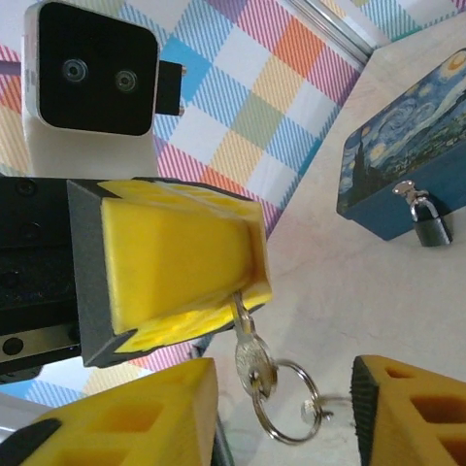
**State which side of the image the blue starry-night tin at (429, 136) should be moved toward to align with the gripper.**
left

**which direction does the padlock have to move sideways to be centered in the pic?**
left

**Moving the padlock toward the blue starry-night tin at (429, 136): up or down, as seen in the picture?**
up

